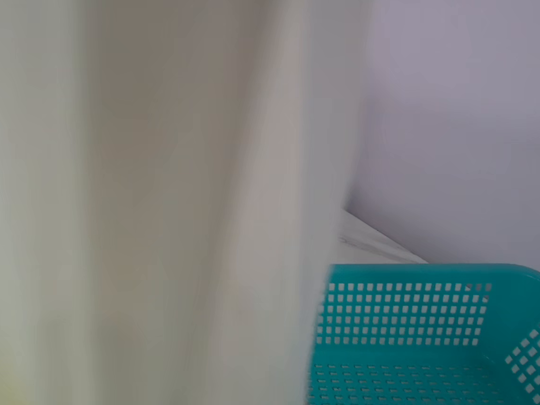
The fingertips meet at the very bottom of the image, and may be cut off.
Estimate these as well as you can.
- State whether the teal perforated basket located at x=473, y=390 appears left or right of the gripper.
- Right
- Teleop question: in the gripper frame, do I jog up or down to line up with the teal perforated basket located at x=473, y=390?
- Down
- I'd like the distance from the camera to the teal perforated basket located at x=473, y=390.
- 13.6 in
